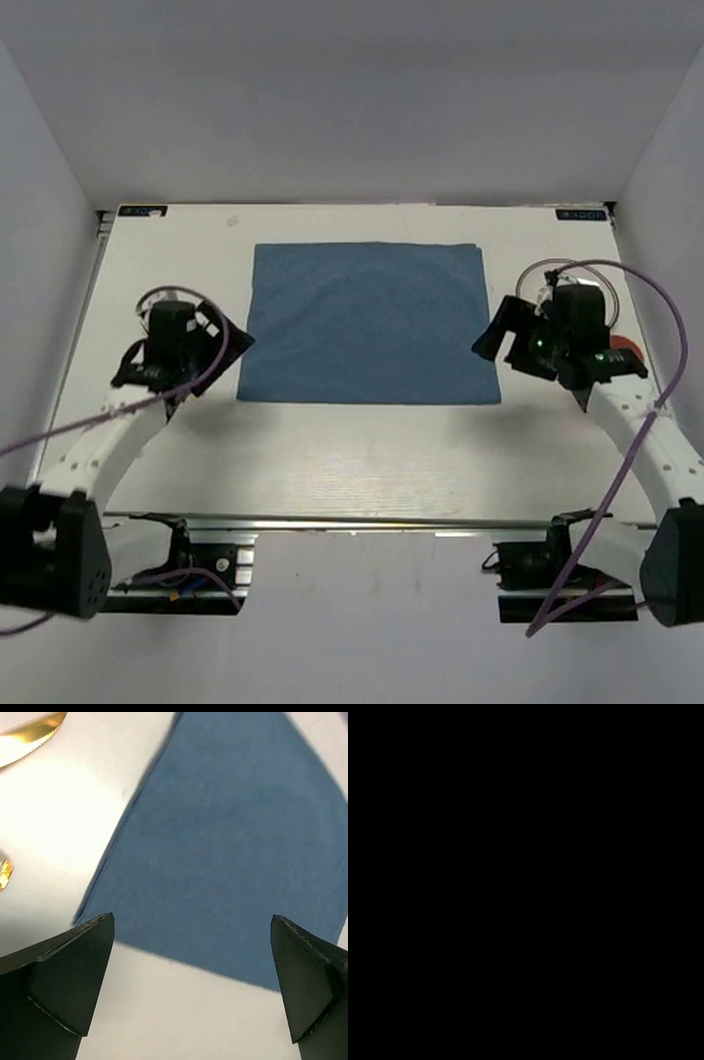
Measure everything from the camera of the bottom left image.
the gold knife located at (18, 745) from gripper fingertips (inches):
7.9
